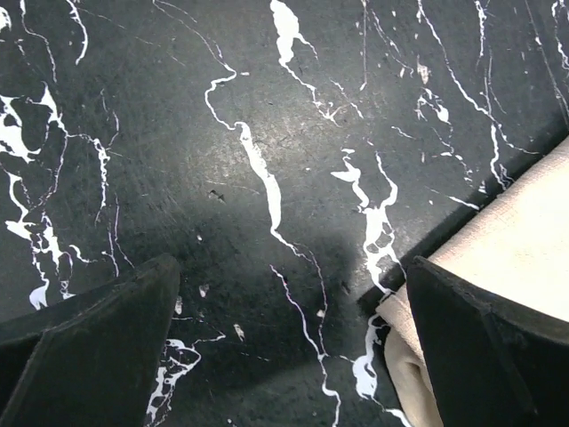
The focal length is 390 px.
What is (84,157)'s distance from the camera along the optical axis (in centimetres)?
15.6

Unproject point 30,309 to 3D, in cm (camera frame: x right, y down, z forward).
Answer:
(-10.0, 3.8, 15.3)

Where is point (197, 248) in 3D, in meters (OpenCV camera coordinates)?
(-0.036, 0.015, 0.164)

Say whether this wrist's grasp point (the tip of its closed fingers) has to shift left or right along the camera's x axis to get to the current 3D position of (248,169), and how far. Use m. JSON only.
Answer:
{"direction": "left", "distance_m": 0.018}

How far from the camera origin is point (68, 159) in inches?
6.08

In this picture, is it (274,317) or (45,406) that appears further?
(274,317)

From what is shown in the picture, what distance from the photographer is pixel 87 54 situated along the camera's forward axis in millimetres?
155

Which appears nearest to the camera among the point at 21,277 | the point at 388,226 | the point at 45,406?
the point at 45,406

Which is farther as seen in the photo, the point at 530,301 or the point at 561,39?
the point at 561,39

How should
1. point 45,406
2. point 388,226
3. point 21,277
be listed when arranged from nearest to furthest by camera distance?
point 45,406 → point 21,277 → point 388,226

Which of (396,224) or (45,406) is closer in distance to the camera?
(45,406)

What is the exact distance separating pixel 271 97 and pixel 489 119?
4.34 inches

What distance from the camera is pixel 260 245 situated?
0.169 meters

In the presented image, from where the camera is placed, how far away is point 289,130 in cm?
17.0

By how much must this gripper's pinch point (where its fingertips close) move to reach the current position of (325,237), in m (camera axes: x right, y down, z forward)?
(0.016, -0.008, 0.025)

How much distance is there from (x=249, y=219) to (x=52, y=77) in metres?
0.095

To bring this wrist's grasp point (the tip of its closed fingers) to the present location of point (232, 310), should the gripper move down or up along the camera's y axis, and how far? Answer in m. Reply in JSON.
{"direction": "down", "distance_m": 0.023}

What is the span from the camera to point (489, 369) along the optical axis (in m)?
0.085

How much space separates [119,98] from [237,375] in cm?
12.7

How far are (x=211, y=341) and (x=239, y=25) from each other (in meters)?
0.136

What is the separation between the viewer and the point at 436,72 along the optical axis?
0.601 ft

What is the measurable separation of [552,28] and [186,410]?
259mm

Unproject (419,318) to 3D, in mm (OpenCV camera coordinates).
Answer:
(48, 37, 135)

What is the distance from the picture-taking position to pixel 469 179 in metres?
0.187

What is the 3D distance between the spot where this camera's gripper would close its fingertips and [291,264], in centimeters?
2.2

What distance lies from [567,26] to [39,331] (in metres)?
0.262

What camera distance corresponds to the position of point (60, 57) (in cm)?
15.4
